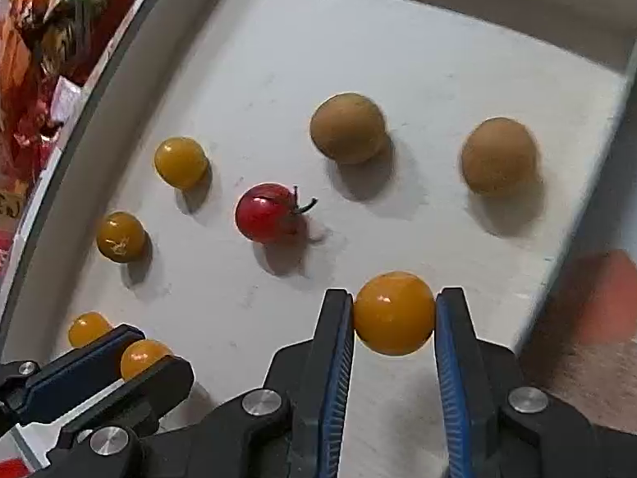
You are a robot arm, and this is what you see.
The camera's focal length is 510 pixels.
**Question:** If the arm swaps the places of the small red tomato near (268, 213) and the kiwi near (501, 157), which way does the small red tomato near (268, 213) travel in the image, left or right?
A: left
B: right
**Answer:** B

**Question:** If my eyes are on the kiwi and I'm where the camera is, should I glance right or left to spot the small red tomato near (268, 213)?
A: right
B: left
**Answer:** B

